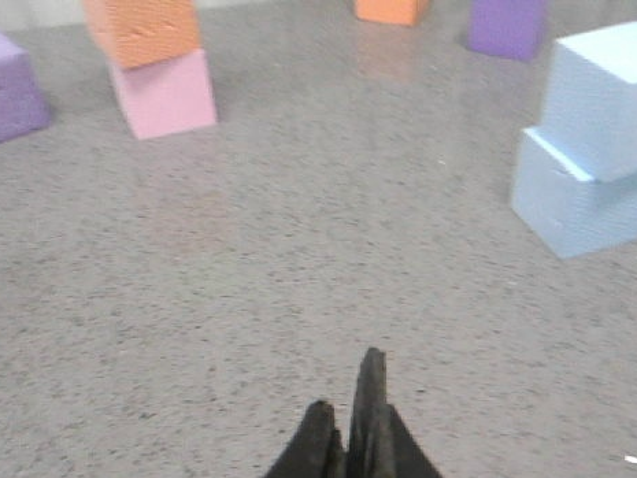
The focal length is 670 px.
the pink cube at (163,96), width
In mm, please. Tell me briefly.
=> Something like 69 millimeters.
